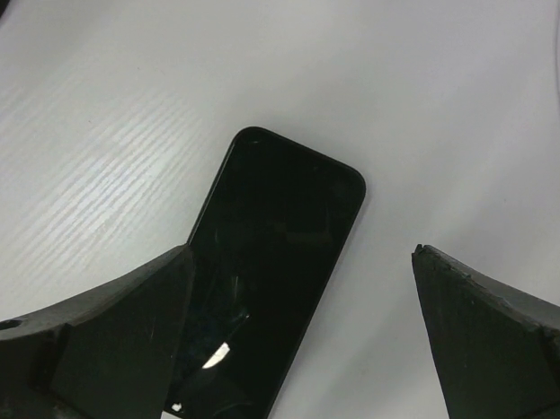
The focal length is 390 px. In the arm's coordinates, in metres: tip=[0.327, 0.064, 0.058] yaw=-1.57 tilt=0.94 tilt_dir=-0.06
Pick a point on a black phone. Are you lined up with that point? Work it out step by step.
Black phone: at (286, 195)
Where the gripper would land if lowered straight down: (297, 247)
Offset right in the image ≈ -0.006 m
Offset up in the image ≈ 0.026 m
Image right, in the arm's axes = (cos(yaw), sin(yaw)) = (cos(-1.57), sin(-1.57)) = (0.001, -1.000)
Image up, in the arm's axes = (-sin(yaw), cos(yaw)) = (1.000, 0.001)
Move = offset right × image right + offset up × image up = -0.006 × (0.001, -1.000) + 0.026 × (1.000, 0.001) = (0.026, 0.006) m
New position = tip + move = (0.327, 0.064) + (0.026, 0.006) = (0.353, 0.070) m
Length of the move = √(0.026² + 0.006²) = 0.027 m
Lined up (within 0.02 m)? 0.027 ≥ 0.02, so no
